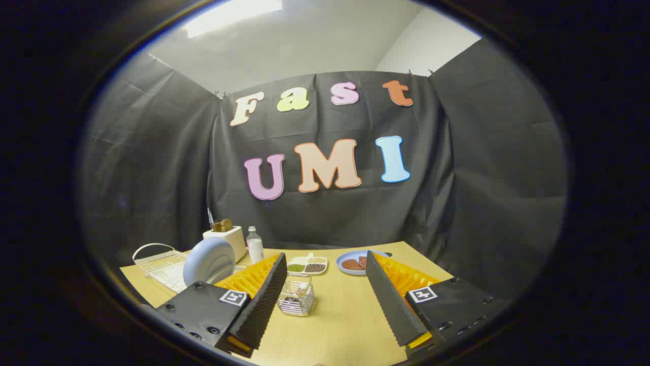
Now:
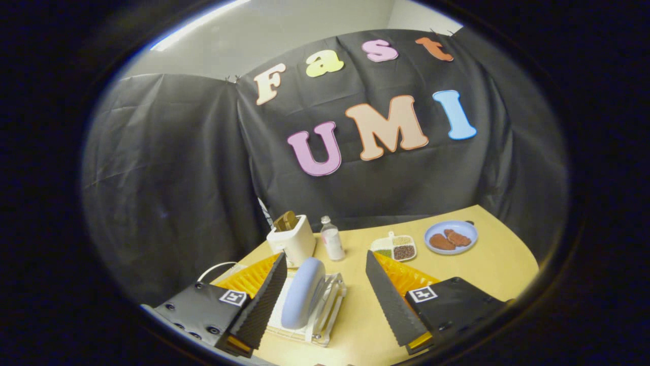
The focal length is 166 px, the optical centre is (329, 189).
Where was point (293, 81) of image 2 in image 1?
[264, 111]
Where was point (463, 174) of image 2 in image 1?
[392, 211]
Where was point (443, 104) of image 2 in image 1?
[382, 149]
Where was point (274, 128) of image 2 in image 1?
[236, 150]
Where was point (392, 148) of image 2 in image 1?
[327, 185]
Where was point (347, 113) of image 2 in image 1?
[296, 149]
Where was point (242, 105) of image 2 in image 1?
[218, 122]
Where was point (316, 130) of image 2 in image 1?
[268, 159]
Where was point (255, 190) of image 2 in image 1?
[207, 200]
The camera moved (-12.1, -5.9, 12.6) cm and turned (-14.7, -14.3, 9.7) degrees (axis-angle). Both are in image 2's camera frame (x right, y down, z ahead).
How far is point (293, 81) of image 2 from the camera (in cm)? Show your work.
In image 1: (264, 111)
Lens distortion: too large to triangulate
Estimated depth ≈ 79.5 cm
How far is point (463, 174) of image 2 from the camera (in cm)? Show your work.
In image 1: (392, 211)
Lens distortion: too large to triangulate
Estimated depth ≈ 63.2 cm
